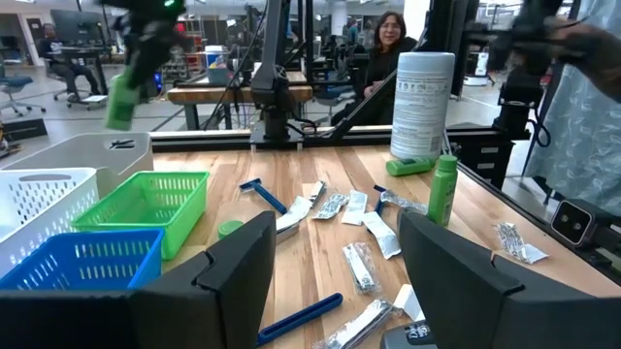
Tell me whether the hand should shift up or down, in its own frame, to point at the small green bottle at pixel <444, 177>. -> Down
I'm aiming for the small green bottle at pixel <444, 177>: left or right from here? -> Right
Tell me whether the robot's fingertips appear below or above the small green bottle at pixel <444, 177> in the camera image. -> Below
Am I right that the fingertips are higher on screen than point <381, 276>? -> Yes
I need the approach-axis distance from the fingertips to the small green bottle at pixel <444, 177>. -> 28.0 cm
